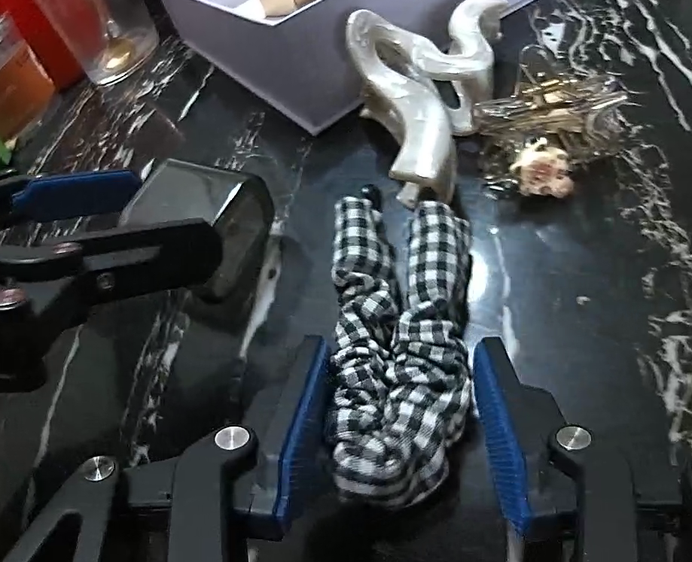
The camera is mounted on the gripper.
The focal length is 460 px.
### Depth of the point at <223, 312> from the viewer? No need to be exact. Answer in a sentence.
The point at <223, 312> appears at a camera distance of 0.17 m.

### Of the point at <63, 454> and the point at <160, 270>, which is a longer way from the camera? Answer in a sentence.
Between the point at <63, 454> and the point at <160, 270>, the more distant from the lens is the point at <63, 454>.

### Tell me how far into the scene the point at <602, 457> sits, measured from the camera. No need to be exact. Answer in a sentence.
The range from the camera to the point at <602, 457> is 0.07 m.

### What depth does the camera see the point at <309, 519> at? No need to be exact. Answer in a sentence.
The camera is separated from the point at <309, 519> by 0.12 m.

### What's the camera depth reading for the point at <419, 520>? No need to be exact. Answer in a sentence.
The camera sees the point at <419, 520> at a depth of 0.11 m.

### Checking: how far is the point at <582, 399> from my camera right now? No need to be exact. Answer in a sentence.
From where the picture was taken, the point at <582, 399> is about 0.11 m away.

